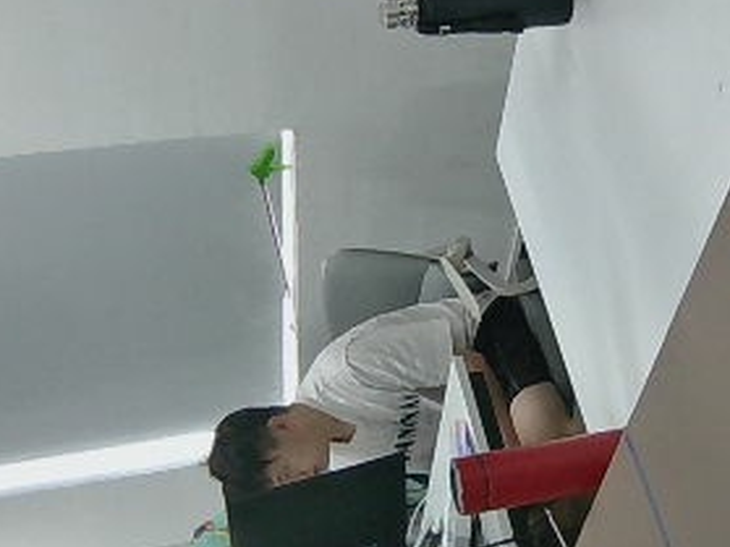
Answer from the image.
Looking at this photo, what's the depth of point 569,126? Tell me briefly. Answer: The range from the camera to point 569,126 is 148.2 cm.
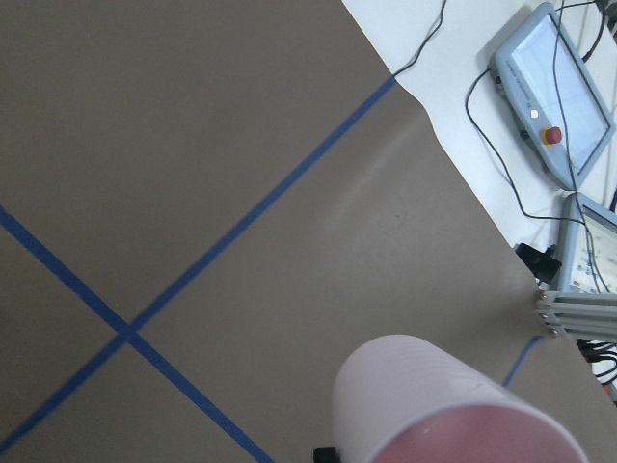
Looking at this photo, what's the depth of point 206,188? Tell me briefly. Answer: The range from the camera to point 206,188 is 41.1 cm.
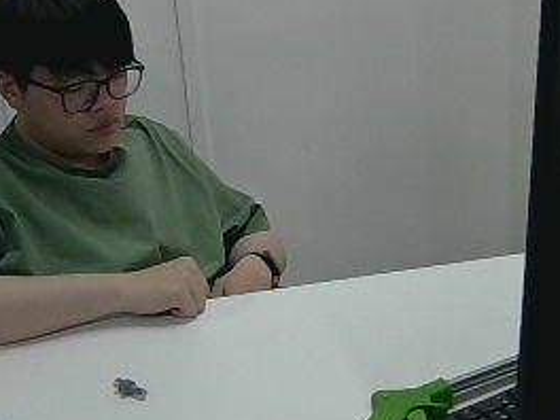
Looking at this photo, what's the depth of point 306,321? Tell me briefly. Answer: The range from the camera to point 306,321 is 114.2 cm.
